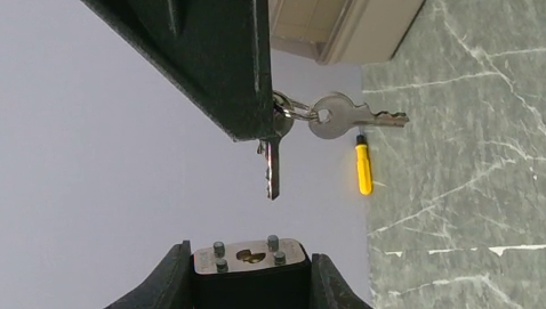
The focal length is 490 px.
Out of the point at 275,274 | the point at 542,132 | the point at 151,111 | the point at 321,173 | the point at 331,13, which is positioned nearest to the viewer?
the point at 275,274

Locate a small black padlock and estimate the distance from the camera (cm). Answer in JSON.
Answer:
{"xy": [251, 308], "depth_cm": 13.1}

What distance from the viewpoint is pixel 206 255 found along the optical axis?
13.2 centimetres

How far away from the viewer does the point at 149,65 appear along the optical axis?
748 millimetres

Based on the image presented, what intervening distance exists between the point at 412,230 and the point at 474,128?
0.572ft

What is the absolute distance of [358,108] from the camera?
0.154 metres

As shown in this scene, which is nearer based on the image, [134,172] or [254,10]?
[254,10]

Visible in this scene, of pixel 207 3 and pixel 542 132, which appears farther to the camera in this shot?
pixel 542 132

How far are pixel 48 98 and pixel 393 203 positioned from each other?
1.687 feet

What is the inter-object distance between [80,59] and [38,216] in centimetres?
22.8

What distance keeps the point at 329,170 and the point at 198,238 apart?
24.2 cm

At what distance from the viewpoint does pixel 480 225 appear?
55.7 centimetres

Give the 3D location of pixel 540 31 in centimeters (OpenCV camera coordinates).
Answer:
(27.0, -12.4, 50.3)

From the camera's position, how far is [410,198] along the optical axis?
0.696 meters

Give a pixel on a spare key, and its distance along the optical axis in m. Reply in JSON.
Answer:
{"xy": [347, 115], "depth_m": 0.154}

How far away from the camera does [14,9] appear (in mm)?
703

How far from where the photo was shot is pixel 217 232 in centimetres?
73.0

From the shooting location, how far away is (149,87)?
2.431 ft

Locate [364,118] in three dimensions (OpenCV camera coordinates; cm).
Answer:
(2.9, -1.1, 15.5)
